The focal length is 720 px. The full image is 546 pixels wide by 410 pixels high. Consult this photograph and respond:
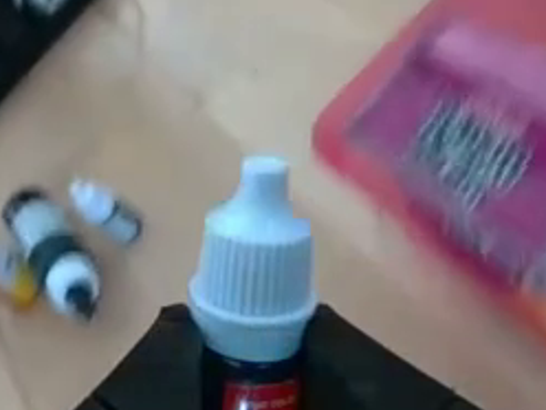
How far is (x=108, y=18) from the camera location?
55.3 centimetres

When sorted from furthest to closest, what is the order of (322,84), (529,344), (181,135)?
(181,135) → (322,84) → (529,344)

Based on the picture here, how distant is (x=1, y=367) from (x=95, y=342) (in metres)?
0.077

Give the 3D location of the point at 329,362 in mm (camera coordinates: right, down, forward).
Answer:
(6, 19, 86)

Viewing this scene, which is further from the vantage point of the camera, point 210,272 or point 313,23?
point 313,23

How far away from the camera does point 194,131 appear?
1.400 feet

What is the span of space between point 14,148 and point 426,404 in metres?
0.510

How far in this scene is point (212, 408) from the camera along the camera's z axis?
0.095 metres

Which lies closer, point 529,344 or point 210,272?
point 210,272

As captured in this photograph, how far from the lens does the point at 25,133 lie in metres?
0.534

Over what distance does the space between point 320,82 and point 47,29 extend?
11.40 inches

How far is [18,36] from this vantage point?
1.836 ft

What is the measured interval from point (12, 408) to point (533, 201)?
329 mm

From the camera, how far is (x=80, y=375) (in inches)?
14.78

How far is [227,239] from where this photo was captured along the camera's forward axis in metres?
0.090

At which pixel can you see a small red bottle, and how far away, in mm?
[249, 353], 92 mm

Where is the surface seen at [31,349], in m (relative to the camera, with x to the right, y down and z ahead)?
(-0.144, 0.086, 0.406)

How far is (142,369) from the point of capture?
0.261ft
